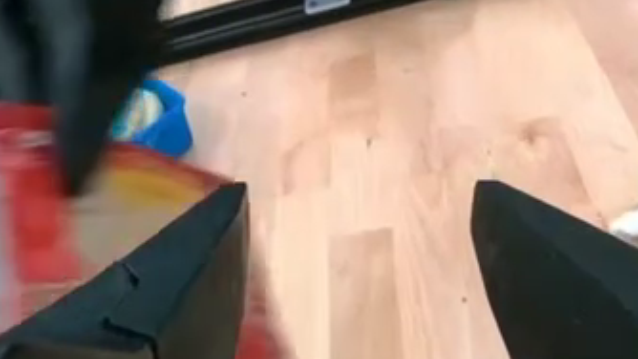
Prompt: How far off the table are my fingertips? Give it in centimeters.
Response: 29.0 cm

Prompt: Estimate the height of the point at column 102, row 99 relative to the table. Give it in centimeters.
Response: 25.6 cm

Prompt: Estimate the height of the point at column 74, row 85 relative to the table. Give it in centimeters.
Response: 26.7 cm

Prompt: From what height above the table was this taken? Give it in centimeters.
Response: 37.6 cm

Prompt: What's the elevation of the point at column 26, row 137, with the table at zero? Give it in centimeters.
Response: 26.7 cm

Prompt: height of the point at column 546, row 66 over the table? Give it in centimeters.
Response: 0.0 cm

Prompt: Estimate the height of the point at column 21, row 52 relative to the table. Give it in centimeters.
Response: 27.6 cm

